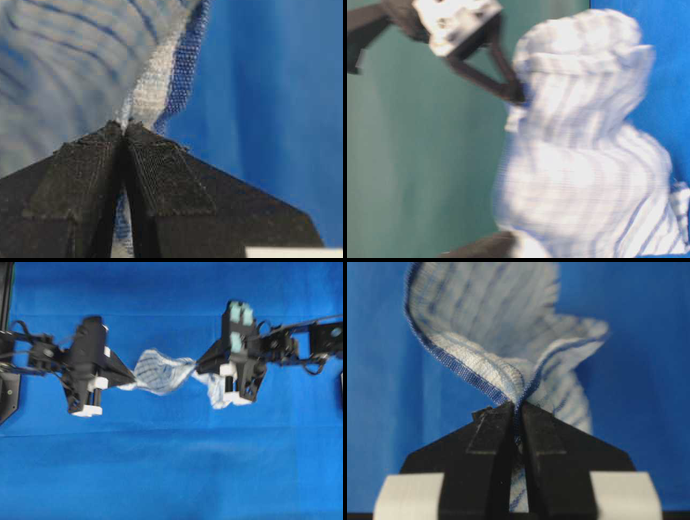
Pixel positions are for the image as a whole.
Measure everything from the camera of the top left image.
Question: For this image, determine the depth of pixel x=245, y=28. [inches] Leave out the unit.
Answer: 14.5

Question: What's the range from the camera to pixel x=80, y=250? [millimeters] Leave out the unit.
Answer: 100

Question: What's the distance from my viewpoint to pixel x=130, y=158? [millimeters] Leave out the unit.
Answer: 137

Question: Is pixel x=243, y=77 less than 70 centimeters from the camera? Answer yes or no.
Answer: Yes.

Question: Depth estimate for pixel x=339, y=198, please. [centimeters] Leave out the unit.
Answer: 34.2

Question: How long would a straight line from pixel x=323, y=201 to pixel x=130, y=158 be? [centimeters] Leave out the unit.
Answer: 22.6

